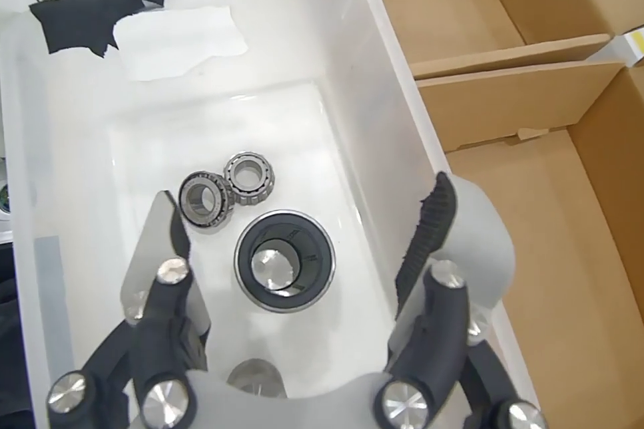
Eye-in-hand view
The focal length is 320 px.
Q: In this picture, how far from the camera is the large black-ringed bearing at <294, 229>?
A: about 0.167 m
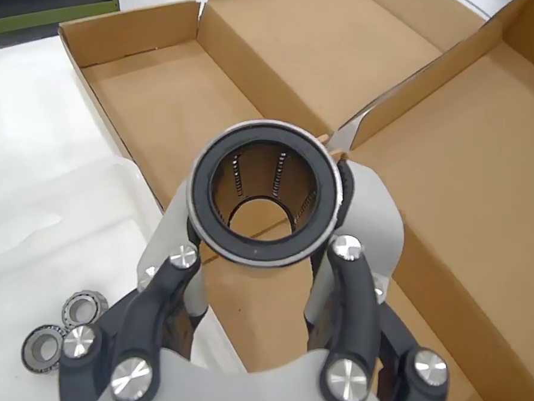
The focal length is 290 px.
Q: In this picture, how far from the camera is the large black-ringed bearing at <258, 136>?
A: about 0.100 m
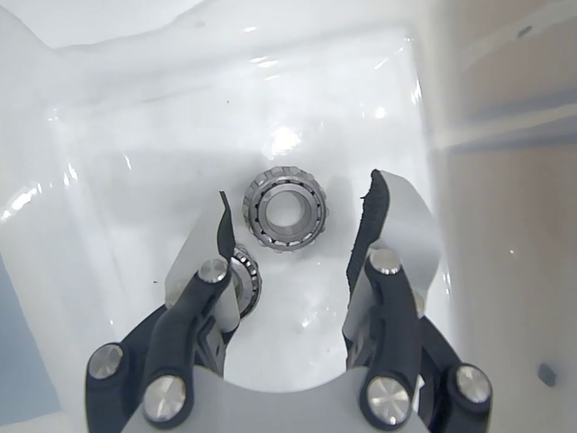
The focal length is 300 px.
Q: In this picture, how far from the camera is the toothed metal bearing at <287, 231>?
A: about 0.134 m
